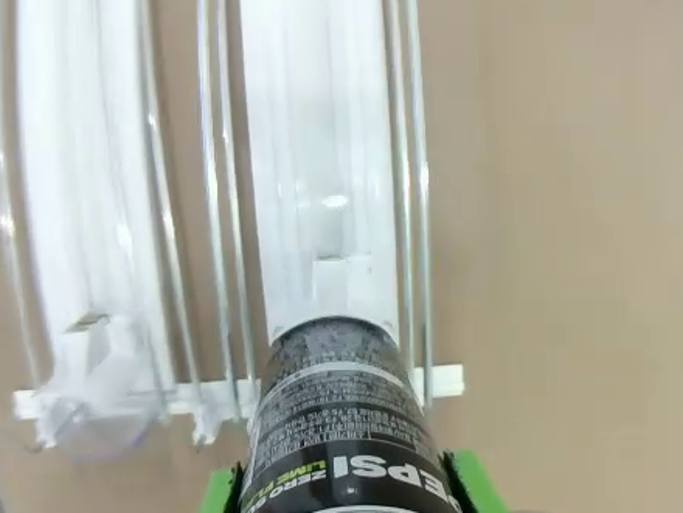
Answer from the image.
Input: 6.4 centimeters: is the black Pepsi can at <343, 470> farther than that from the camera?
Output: Yes.
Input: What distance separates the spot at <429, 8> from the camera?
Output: Around 25.4 centimeters.
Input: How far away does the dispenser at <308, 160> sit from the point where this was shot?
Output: Around 26.0 centimeters.
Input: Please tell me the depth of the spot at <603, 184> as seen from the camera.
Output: Around 27.2 centimeters.
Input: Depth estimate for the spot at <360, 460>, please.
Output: Around 11.0 centimeters.
